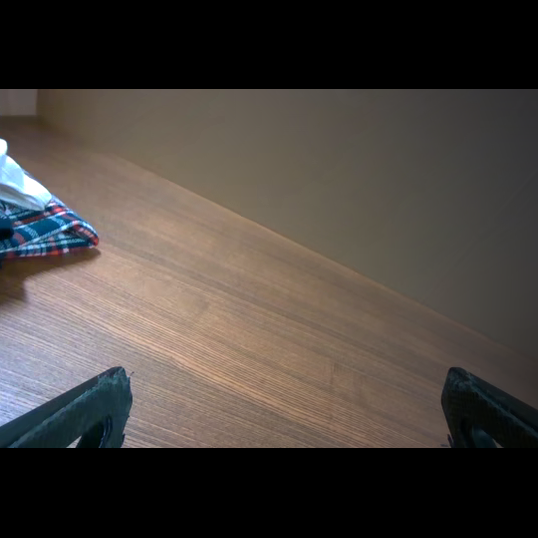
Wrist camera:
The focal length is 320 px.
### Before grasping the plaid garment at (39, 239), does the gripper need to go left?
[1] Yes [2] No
1

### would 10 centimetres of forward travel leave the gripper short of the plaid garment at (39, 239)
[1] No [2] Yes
2

